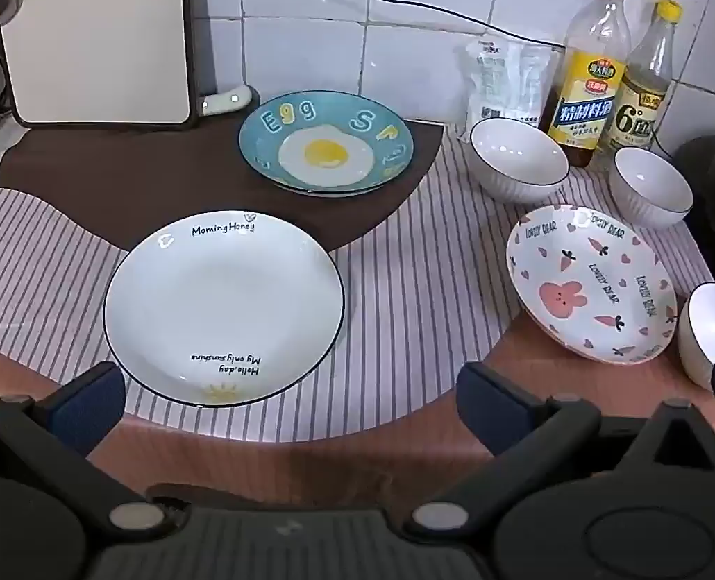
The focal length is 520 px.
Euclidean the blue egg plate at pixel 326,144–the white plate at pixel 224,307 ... 264 mm
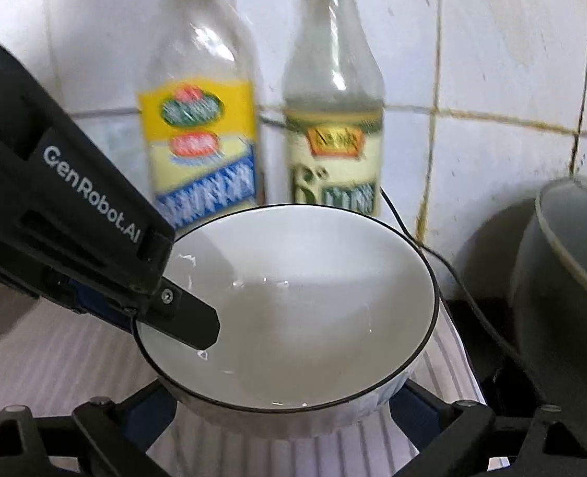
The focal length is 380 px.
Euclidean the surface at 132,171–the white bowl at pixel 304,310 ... 202 mm
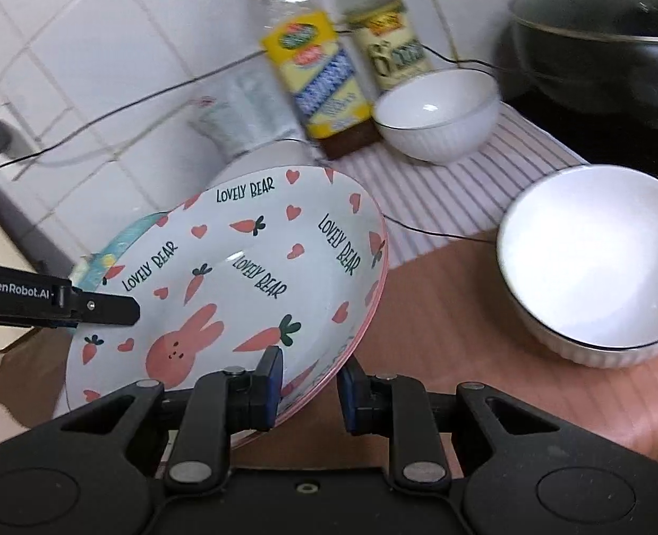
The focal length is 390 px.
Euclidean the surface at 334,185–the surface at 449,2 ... 377 mm
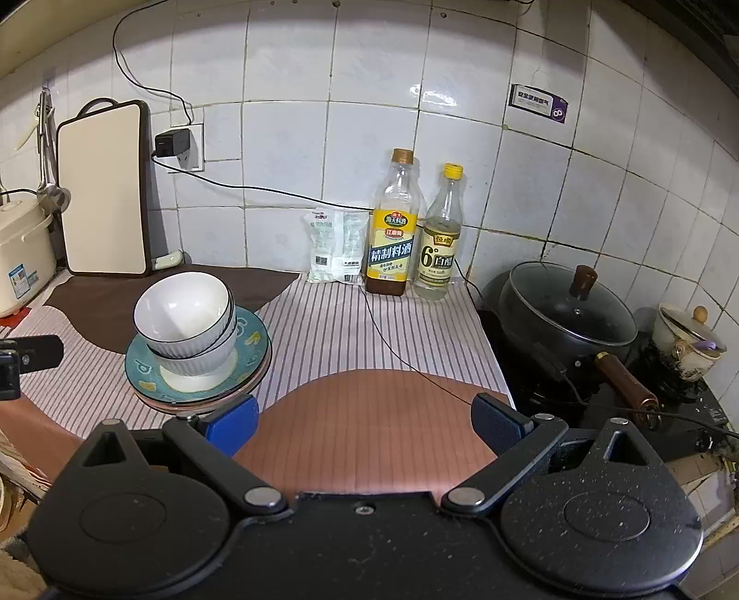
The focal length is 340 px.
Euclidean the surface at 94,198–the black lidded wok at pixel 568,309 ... 931 mm
